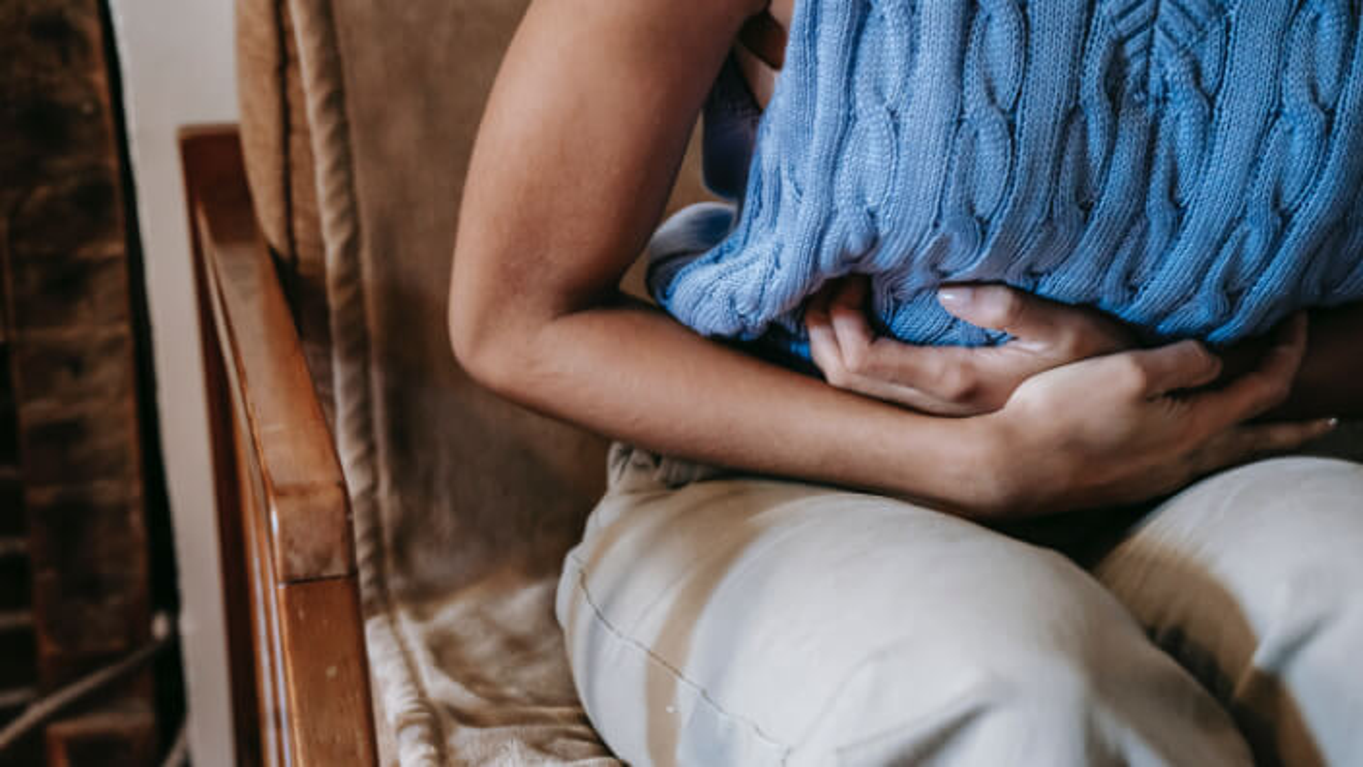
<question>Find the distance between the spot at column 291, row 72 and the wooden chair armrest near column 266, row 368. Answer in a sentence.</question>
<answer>A straight line from the spot at column 291, row 72 to the wooden chair armrest near column 266, row 368 would be 23.0 cm long.</answer>
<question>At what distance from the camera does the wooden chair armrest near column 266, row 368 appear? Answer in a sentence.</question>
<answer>Looking through the camera, the wooden chair armrest near column 266, row 368 is about 93.0 cm away.</answer>
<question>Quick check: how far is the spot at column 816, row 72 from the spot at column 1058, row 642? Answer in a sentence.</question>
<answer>The spot at column 816, row 72 and the spot at column 1058, row 642 sit about 27.4 cm from each other.</answer>
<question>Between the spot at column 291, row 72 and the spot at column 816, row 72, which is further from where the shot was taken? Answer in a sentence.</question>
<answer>In this photo, of the spot at column 816, row 72 and the spot at column 291, row 72, the more distant one is the spot at column 291, row 72.</answer>
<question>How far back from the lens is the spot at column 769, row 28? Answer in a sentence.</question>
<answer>The distance from the camera to the spot at column 769, row 28 is 89.7 cm.</answer>
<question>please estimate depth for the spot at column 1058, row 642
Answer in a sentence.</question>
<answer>In camera coordinates, the spot at column 1058, row 642 has a depth of 74.6 cm.</answer>
